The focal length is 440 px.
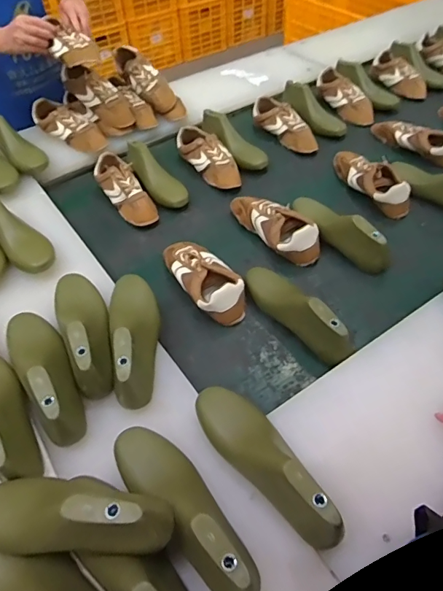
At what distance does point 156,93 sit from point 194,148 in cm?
22.5

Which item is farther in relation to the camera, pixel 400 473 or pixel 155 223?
pixel 155 223

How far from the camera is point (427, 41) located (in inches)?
62.10

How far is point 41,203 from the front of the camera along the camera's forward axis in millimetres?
1034

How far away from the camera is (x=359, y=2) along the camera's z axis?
2.38 m

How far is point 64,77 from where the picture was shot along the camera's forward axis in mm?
1190

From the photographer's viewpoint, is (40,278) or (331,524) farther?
(40,278)

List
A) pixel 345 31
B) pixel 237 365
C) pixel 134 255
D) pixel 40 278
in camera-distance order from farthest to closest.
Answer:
pixel 345 31, pixel 134 255, pixel 40 278, pixel 237 365

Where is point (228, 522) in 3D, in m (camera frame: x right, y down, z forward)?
(0.009, 0.291, 0.566)

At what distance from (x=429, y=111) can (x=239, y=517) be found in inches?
52.89

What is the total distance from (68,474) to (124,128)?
2.998ft

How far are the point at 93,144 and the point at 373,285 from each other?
79.4cm

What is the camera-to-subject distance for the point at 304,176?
1192 millimetres

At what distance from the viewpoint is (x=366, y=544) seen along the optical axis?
0.55m

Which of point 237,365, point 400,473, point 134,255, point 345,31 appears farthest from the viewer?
point 345,31

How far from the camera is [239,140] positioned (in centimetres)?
116.7

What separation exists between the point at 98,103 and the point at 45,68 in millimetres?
258

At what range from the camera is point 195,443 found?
2.088 feet

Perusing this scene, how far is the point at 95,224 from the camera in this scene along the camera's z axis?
1043 millimetres

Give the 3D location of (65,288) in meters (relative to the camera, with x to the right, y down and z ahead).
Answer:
(-0.278, -0.012, 0.786)

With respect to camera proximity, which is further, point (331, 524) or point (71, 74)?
point (71, 74)

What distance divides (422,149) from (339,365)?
0.73 metres

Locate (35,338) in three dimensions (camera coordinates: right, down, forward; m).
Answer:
(-0.308, 0.071, 0.729)
